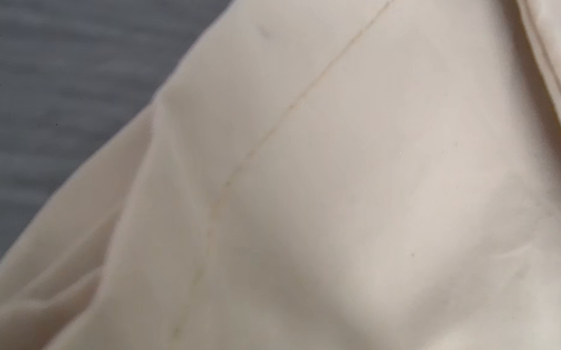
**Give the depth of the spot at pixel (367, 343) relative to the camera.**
I'd say 9.7cm.

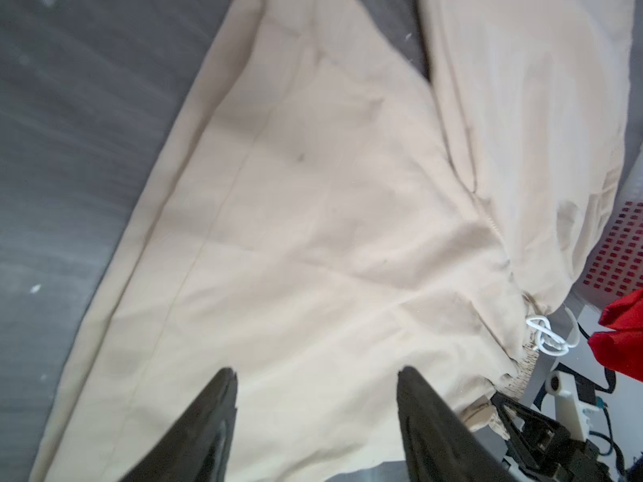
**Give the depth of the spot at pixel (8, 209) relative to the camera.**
I'd say 9.8cm.

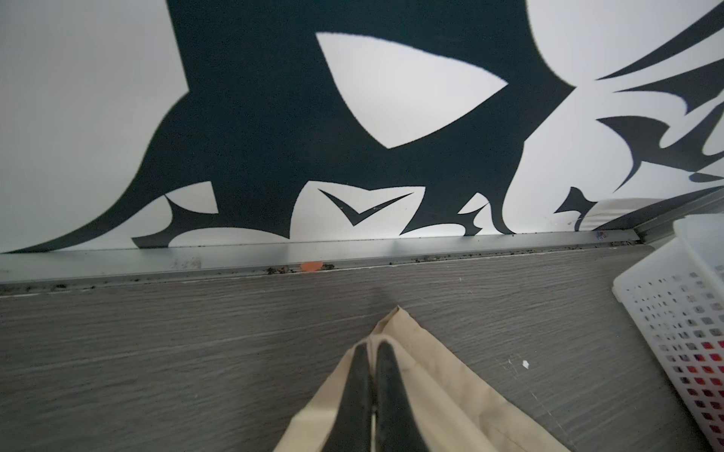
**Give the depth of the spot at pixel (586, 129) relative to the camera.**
I'd say 21.7cm.

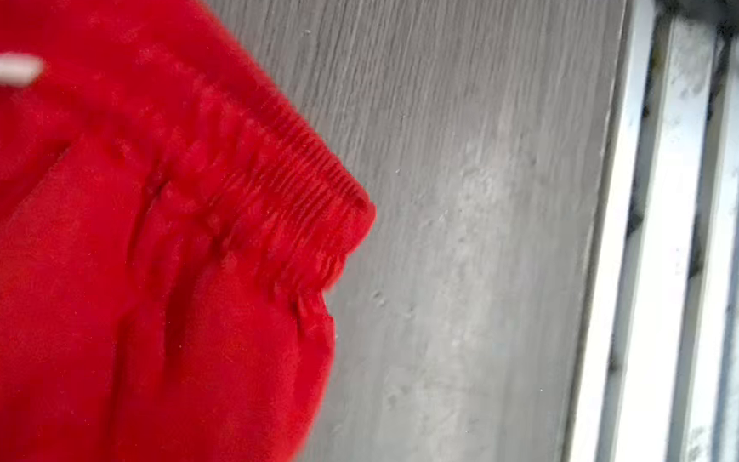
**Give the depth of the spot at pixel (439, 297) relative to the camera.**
I'd say 23.7cm.

